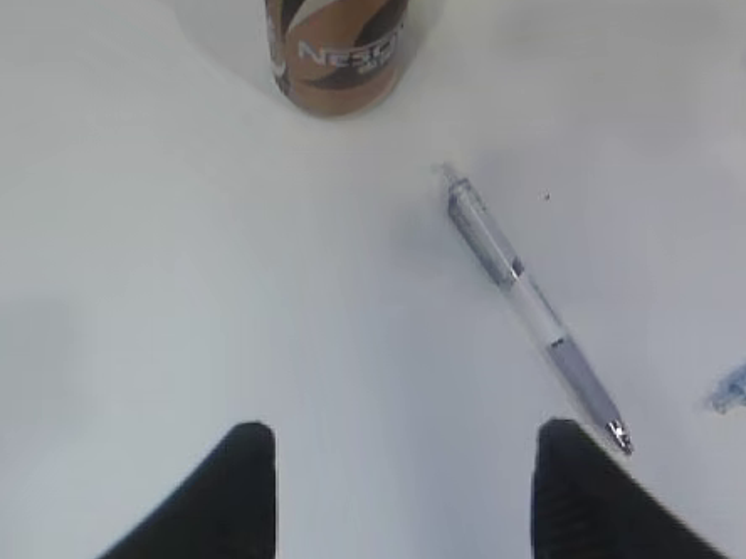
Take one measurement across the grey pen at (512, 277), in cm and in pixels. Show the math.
Real size: about 14.7 cm
Opposite edges: (442, 172), (629, 453)
Size in pixels = sqrt((629 - 442)^2 + (453 - 172)^2) = 338 px
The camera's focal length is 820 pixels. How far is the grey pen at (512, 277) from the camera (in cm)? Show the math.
Distance = focal length * real size / size in pixels = 820 * 14.7 / 338 = 35.7 cm
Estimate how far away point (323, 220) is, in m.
0.367
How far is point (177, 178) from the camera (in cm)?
36.7
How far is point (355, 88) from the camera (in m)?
0.348
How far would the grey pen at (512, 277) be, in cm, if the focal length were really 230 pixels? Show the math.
Distance = focal length * real size / size in pixels = 230 * 14.7 / 338 = 10.0 cm
